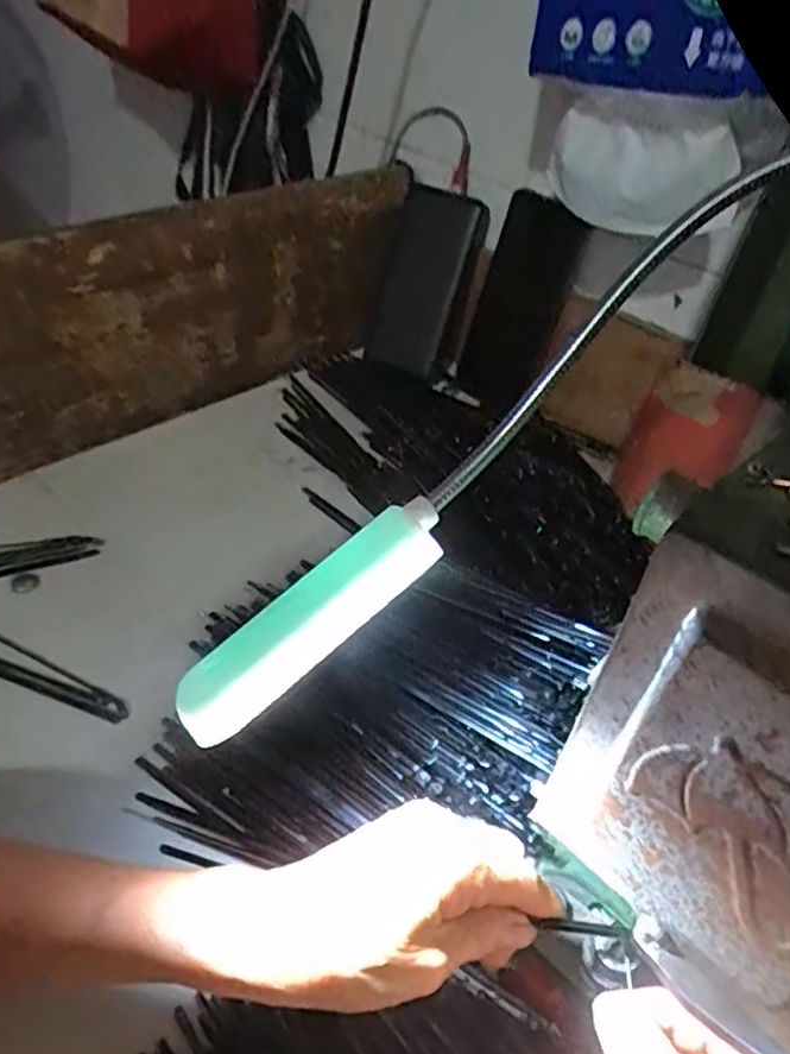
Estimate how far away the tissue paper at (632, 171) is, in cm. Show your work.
Endpoints: (551, 153), (739, 174)
Actual size: about 11.5 cm
Size in the image = sqrt((739 - 551)^2 + (174 - 153)^2) = 189 px
Focal length: about 720 px
Depth = focal length * actual size / size in the image = 720 * 11.5 / 189 = 43.8 cm
